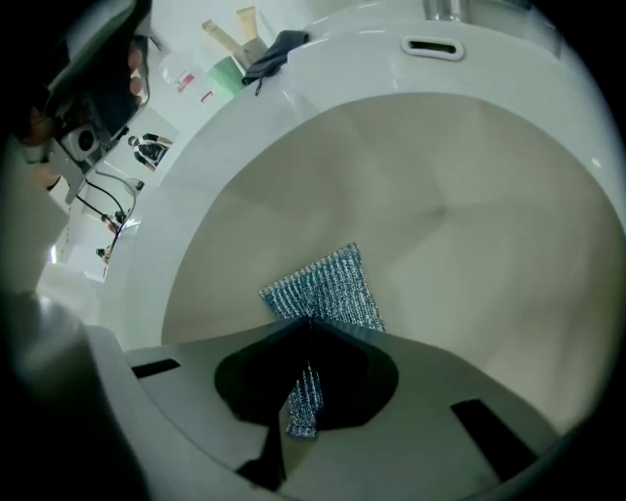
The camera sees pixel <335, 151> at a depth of 11.3 cm.
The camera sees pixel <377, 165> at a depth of 11.4 cm.
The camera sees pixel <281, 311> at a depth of 10.1 cm.
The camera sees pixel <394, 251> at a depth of 11.4 cm.
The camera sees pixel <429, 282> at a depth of 9.9 cm.
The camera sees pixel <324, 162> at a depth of 11.5 cm.
